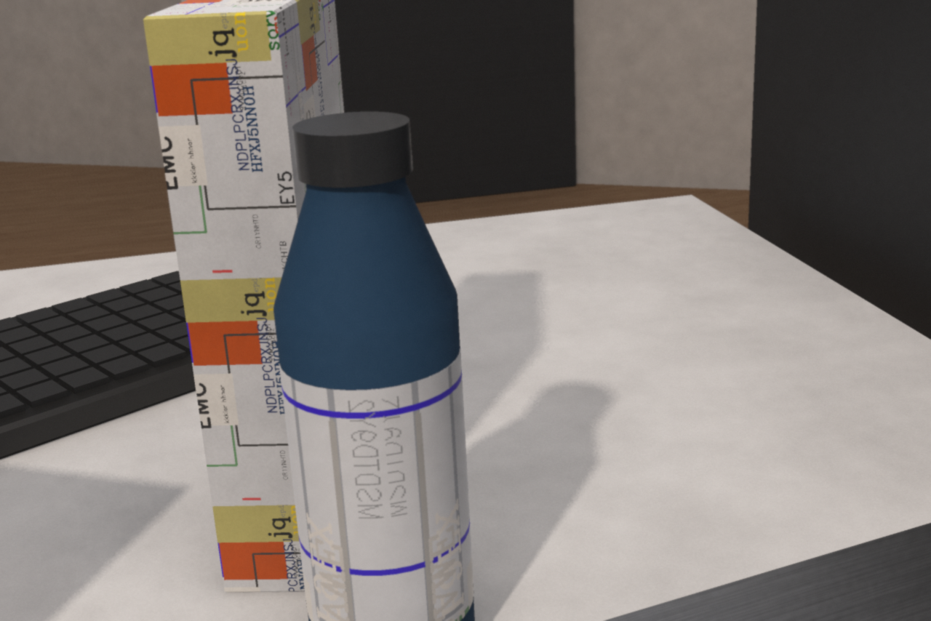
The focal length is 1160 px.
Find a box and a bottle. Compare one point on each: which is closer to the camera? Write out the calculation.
Box: pixel (241, 243), depth: about 33.7 cm
Bottle: pixel (372, 384), depth: about 29.7 cm
Comparison: 29.7 < 33.7
Answer: bottle
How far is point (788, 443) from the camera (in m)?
0.46
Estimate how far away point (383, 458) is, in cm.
30.5
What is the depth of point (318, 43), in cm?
37.5
